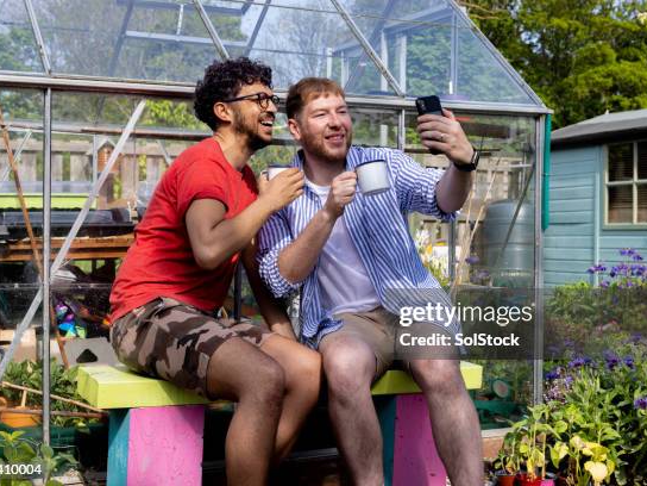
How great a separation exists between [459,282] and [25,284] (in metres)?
2.15

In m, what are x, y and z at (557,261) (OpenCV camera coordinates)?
(3.05, 0.24, 11.17)

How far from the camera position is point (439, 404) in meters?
2.77

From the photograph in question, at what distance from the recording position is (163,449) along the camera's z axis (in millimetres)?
2826

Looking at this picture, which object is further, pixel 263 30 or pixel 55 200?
pixel 55 200

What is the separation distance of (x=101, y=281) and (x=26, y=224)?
453 millimetres

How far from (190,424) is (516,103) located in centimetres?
241

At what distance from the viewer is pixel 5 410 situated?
3.48 meters

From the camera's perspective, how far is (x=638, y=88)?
16.0m

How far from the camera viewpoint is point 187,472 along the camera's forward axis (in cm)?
286

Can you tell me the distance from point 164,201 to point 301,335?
0.76 metres

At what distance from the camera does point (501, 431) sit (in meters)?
4.24

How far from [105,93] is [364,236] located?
4.25ft

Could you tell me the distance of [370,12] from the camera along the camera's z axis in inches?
175

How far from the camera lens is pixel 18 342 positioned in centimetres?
347

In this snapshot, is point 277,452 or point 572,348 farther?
point 572,348

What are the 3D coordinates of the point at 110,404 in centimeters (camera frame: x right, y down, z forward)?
(-69, 52, 276)

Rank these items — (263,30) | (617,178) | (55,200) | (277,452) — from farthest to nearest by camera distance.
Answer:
(617,178) > (55,200) > (263,30) > (277,452)

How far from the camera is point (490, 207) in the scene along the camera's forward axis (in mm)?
4480

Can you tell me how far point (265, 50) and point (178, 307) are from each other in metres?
1.75

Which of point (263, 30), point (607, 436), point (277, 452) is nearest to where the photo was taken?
point (277, 452)

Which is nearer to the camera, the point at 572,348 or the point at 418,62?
the point at 418,62

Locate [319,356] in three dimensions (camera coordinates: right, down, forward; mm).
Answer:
(-14, 374, 2812)
